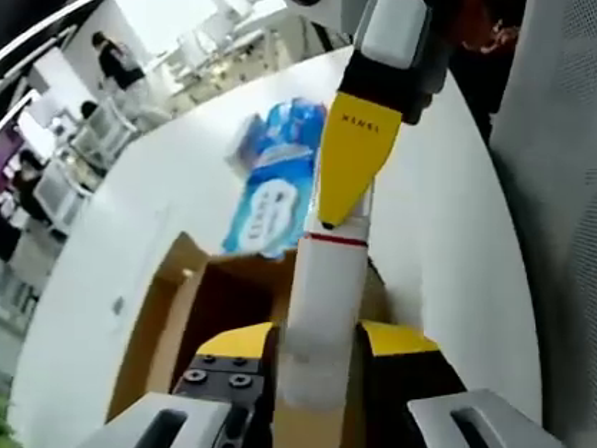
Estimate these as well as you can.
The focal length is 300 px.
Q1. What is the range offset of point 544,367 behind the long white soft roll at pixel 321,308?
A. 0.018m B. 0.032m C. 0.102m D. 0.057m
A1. D

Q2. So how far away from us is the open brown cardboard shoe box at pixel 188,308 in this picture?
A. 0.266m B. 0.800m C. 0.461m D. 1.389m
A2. A

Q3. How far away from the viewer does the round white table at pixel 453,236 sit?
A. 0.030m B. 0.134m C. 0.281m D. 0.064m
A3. C

